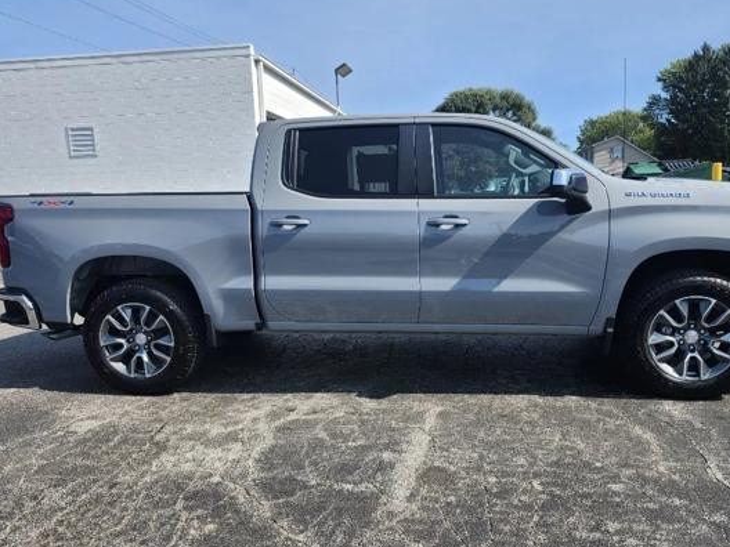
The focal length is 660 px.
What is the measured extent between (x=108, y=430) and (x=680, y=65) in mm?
60360

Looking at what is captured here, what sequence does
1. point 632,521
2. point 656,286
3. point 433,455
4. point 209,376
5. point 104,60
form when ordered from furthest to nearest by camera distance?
point 104,60
point 209,376
point 656,286
point 433,455
point 632,521

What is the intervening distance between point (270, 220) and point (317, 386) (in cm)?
129

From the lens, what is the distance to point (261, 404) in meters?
4.57

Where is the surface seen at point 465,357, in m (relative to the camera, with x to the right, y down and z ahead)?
(0.86, 0.72, 5.57)

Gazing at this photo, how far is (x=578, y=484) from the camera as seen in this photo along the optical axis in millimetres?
3263

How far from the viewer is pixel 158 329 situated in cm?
481

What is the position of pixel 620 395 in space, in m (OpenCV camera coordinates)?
(1.79, 0.86, 4.52)

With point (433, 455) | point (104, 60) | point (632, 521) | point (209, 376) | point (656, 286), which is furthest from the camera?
point (104, 60)

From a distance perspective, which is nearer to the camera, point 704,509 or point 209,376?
point 704,509

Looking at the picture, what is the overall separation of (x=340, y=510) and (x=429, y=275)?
1857 mm

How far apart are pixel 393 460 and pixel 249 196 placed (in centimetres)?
213

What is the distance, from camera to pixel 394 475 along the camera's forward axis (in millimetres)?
3420

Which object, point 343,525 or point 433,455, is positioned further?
point 433,455

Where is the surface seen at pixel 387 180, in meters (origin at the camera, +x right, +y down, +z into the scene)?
(0.16, -0.65, 4.57)

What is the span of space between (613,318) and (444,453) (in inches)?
62.7

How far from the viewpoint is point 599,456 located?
11.7 ft

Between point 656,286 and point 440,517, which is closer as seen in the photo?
point 440,517

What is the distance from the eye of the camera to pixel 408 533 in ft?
9.43

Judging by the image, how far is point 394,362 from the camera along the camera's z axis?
545 cm

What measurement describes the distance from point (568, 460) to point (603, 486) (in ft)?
1.05

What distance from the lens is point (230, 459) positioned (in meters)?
3.68

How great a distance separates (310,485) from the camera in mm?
3340
